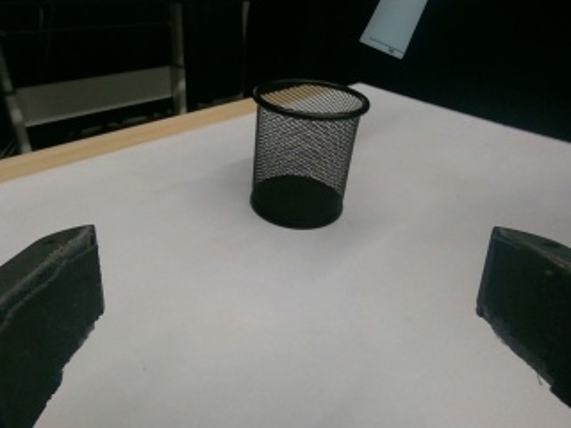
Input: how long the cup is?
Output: 12.8 centimeters
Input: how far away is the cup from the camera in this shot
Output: 28.5 centimeters
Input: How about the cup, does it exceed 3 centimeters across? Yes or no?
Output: yes
